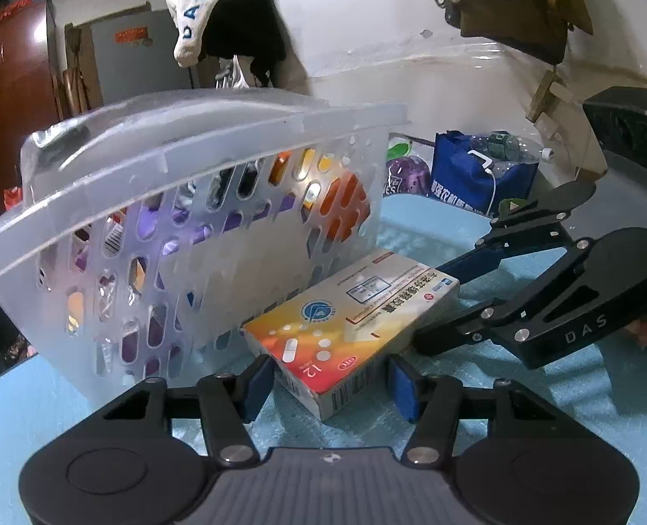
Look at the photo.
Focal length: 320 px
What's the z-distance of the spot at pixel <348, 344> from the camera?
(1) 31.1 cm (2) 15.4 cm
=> 2
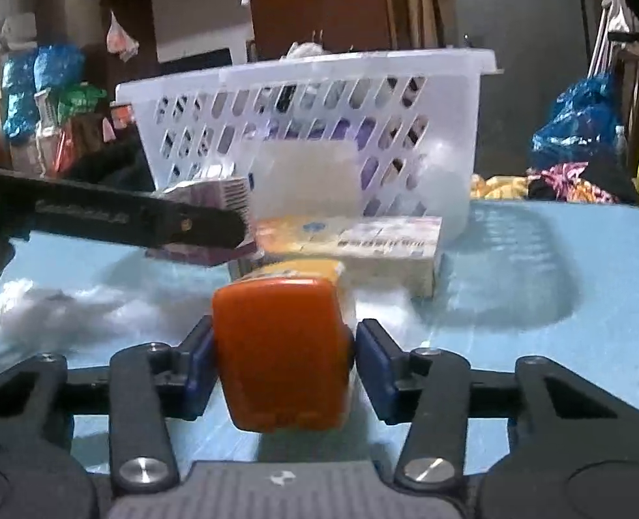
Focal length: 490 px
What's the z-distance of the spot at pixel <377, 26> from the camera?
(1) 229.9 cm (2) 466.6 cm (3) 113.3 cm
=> 1
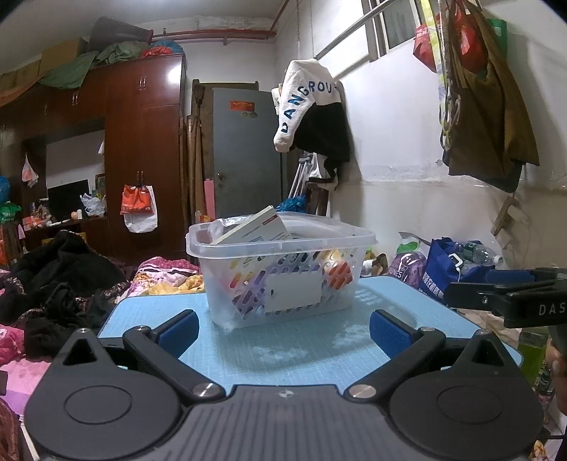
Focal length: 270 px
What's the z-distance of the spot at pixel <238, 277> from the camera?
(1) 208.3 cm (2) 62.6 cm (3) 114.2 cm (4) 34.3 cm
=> 4
